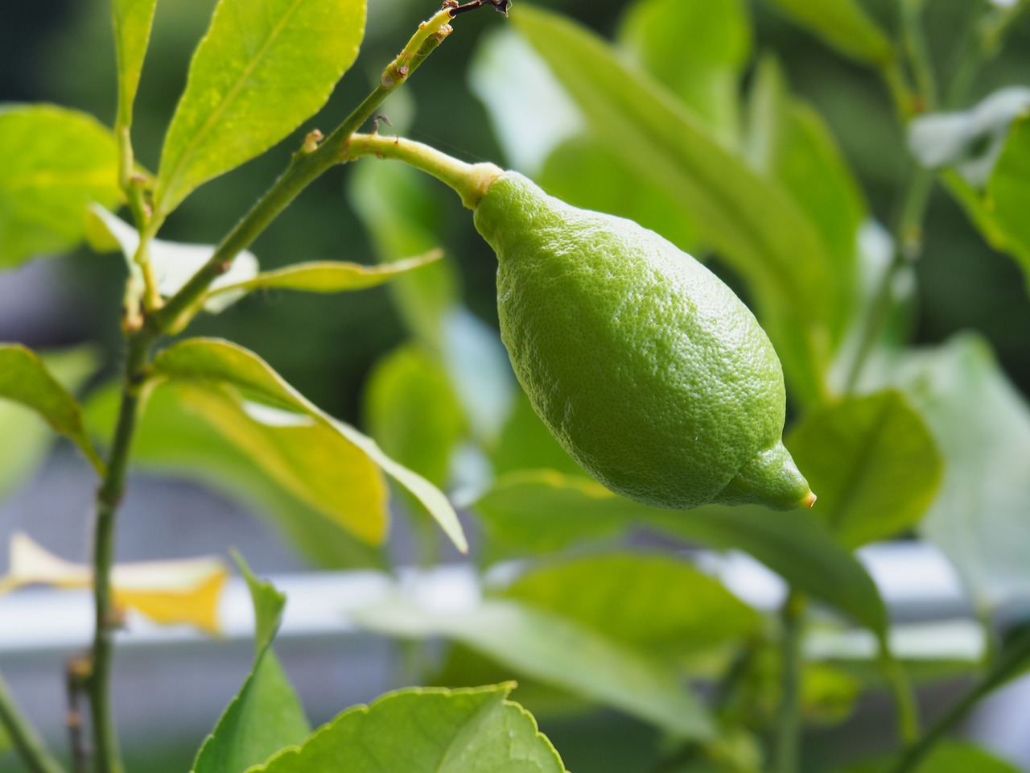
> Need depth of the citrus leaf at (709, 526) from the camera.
0.396 meters
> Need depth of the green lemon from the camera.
0.262 meters
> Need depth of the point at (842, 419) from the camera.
0.392 meters
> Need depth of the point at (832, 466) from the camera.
0.404 meters
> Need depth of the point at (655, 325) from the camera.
0.264 meters
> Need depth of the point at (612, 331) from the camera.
0.262 meters
